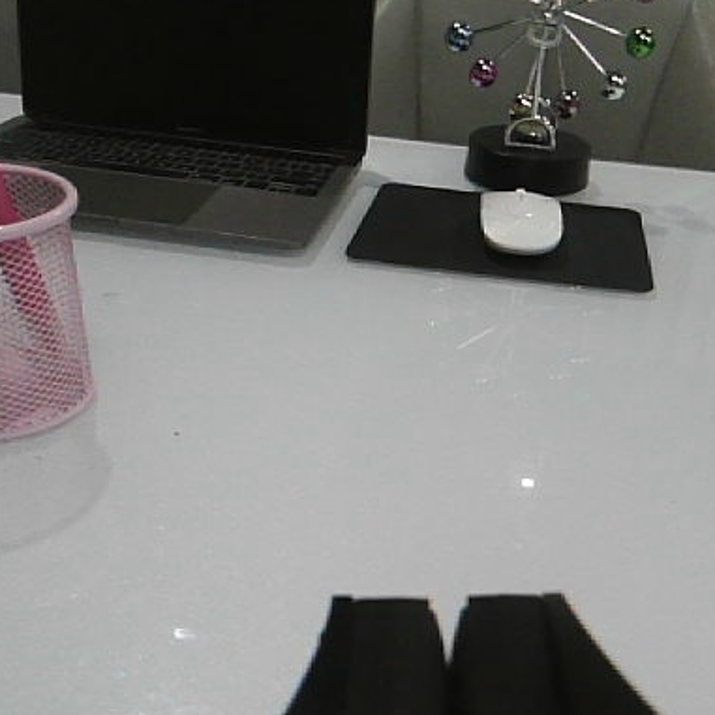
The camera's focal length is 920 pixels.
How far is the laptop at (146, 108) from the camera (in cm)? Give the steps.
Actual size ≈ 29.8 cm
Opposite edges: (23, 101), (366, 121)
Size in pixels = sqrt((366 - 23)^2 + (121 - 101)^2) = 344 px
Depth = focal length * actual size / size in pixels = 920 * 29.8 / 344 = 79.7 cm
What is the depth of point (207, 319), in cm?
52.8
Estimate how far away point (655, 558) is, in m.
0.380
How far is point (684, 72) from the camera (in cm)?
93.2
